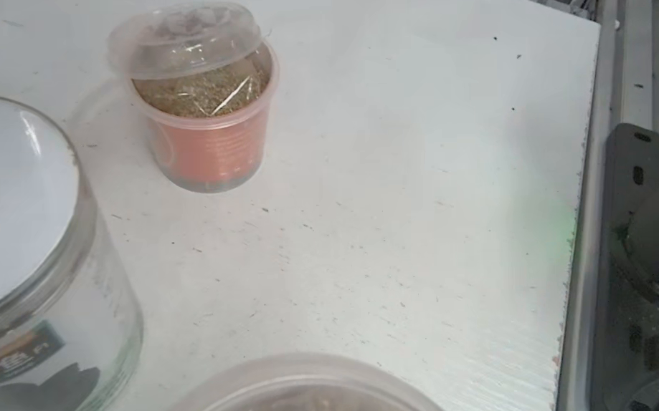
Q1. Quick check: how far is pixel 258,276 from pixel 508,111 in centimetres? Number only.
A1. 20.8

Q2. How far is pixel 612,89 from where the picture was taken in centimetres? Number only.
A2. 37.3

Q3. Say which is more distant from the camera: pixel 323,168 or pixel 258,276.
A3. pixel 323,168

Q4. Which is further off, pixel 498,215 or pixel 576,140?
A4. pixel 576,140

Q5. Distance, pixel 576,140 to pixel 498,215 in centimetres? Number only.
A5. 9.1

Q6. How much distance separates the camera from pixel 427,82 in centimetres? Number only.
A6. 34.8

